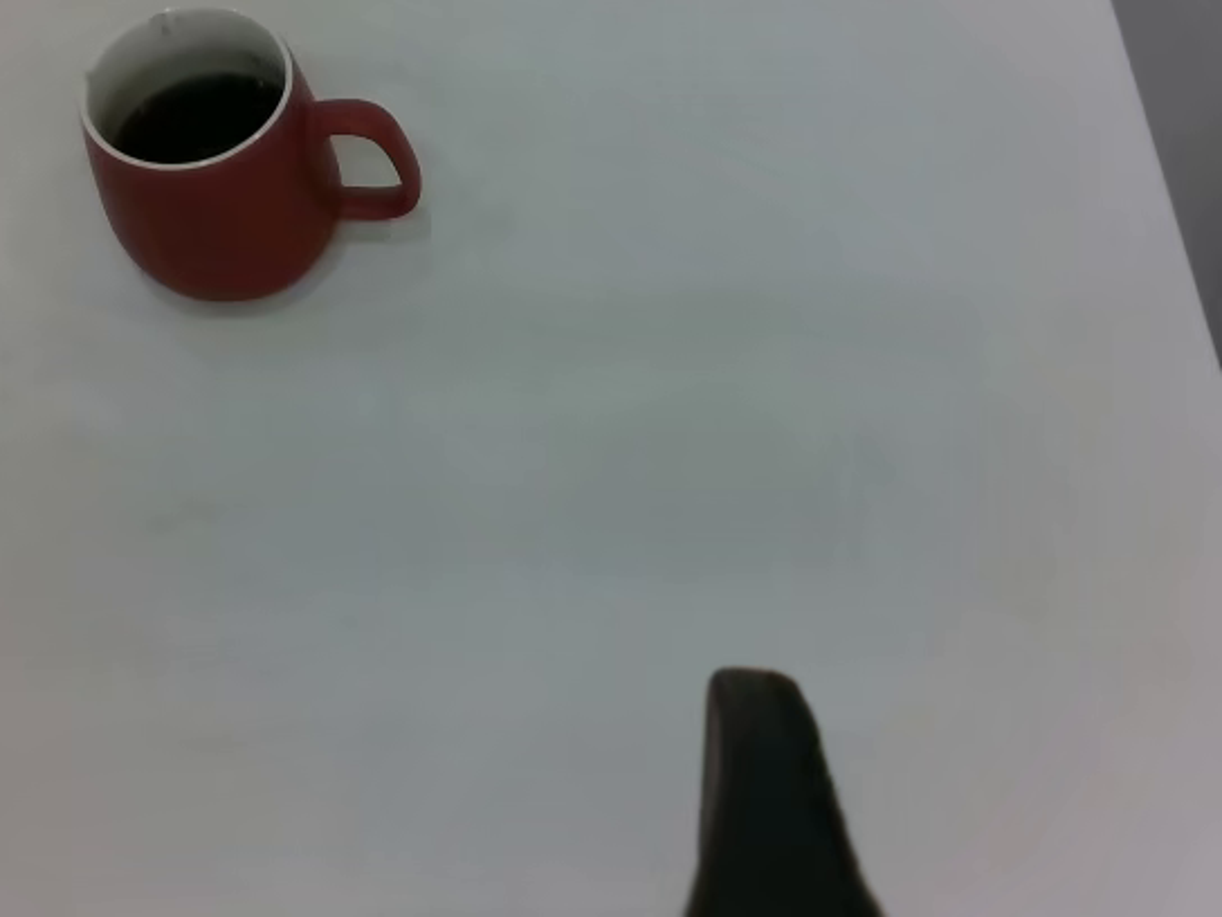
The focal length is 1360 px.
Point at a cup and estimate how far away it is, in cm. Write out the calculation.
Pixel: (214, 201)
Opposite edges: (156, 16), (311, 267)
Span in the image = sqrt((311 - 156)**2 + (267 - 16)**2) = 295 px
True span ~ 12.0 cm
Distance from the camera = focal length * true span / span in the image = 1360 * 12.0 / 295 = 55.3 cm
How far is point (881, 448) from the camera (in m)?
0.532
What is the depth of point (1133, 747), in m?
0.472
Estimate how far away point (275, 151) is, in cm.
51.9
